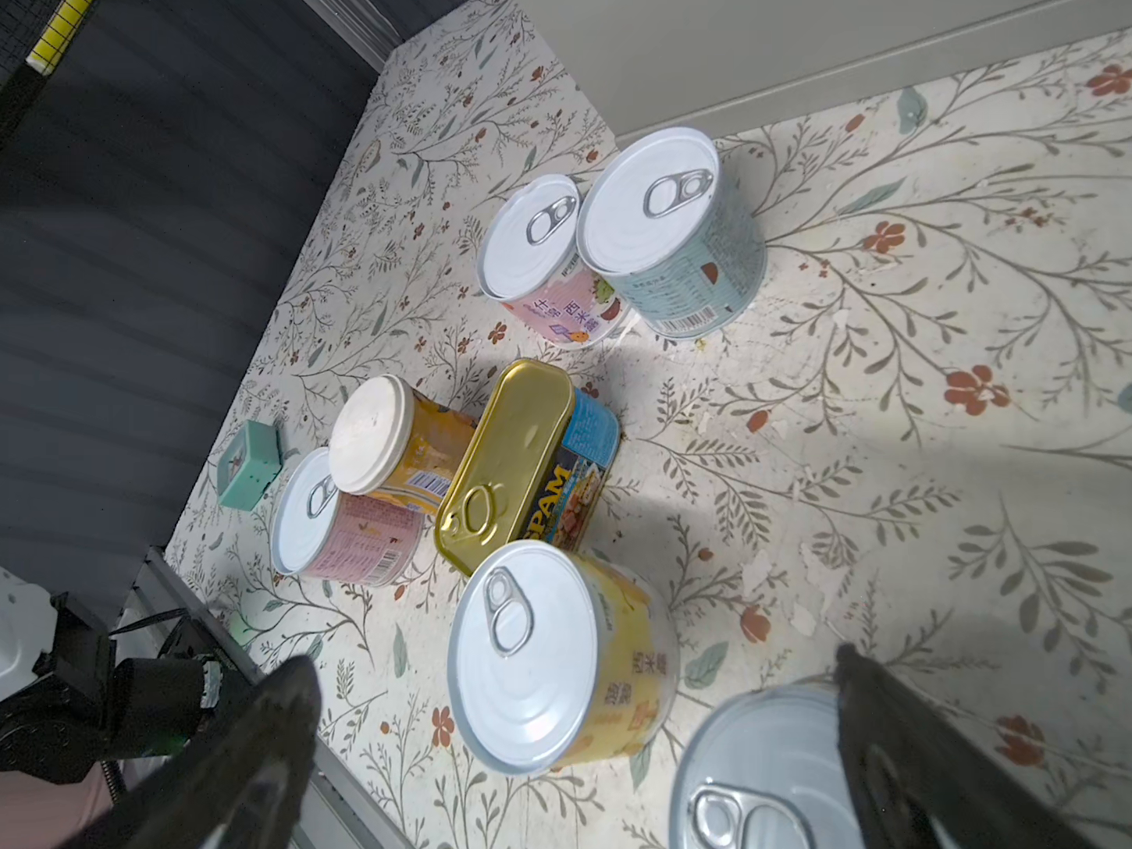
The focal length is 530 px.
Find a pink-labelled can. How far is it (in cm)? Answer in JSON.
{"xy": [339, 537], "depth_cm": 30.8}
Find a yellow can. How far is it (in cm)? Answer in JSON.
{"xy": [564, 657], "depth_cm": 18.6}
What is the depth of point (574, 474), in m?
0.256
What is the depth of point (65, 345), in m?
0.578
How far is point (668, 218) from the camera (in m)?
0.233
